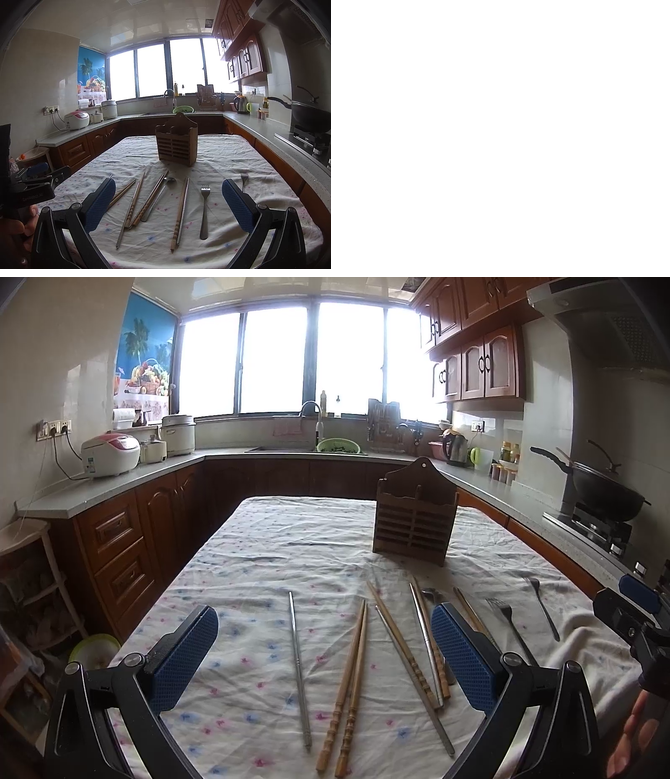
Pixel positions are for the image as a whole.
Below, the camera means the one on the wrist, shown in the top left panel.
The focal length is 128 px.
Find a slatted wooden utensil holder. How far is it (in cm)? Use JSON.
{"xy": [176, 143], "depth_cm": 45.1}
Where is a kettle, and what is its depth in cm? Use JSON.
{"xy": [241, 105], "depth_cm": 143.2}
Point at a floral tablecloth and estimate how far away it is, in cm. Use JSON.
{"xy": [223, 157], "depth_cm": 48.4}
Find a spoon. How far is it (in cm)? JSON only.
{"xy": [148, 213], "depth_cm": 25.5}
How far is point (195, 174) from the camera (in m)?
0.40
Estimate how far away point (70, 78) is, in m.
1.26
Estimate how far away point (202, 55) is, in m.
1.91
